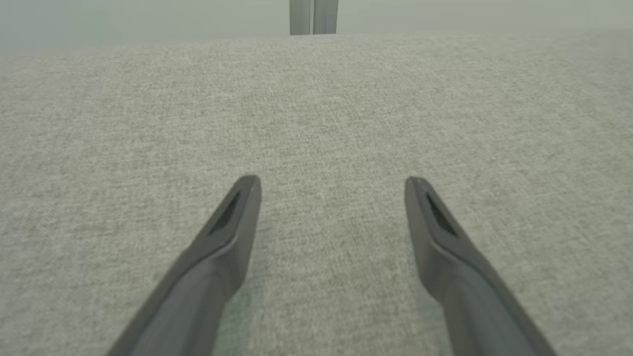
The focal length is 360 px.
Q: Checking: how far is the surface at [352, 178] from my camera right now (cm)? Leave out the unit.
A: 12.9
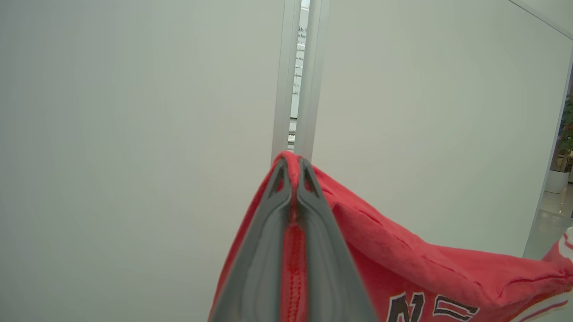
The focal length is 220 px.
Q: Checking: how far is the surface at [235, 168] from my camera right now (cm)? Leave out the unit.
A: 39.1
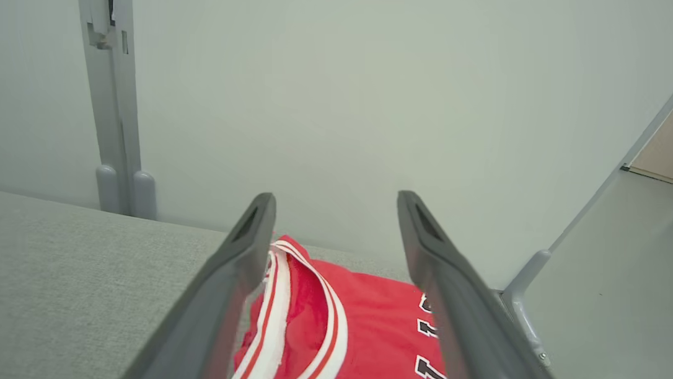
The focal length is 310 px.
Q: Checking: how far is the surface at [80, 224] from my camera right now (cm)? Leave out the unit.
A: 31.2
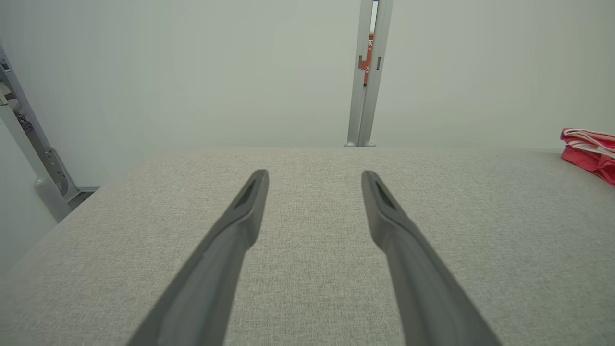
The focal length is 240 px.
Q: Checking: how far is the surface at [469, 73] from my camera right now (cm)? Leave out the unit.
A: 67.1
